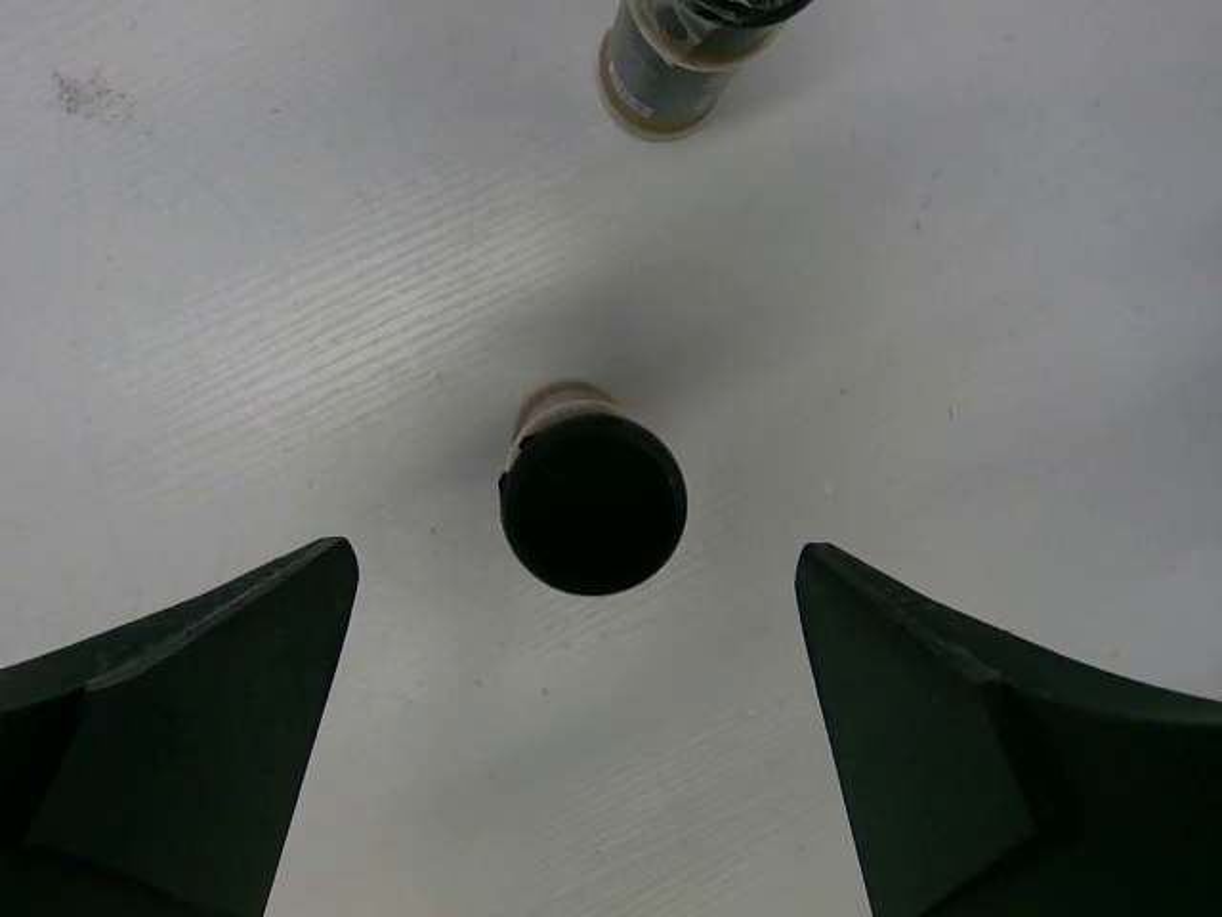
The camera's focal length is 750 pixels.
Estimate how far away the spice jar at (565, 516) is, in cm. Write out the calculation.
Real size ≈ 3.9 cm
Edge pixels: (524, 565), (643, 426)
Apparent size = √((643 − 524)² + (565 − 426)²) = 183 px
Depth = focal length × real size / apparent size = 750 × 3.9 / 183 = 16.0 cm
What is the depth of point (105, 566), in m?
0.25
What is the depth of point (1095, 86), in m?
0.26
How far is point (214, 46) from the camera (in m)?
0.22
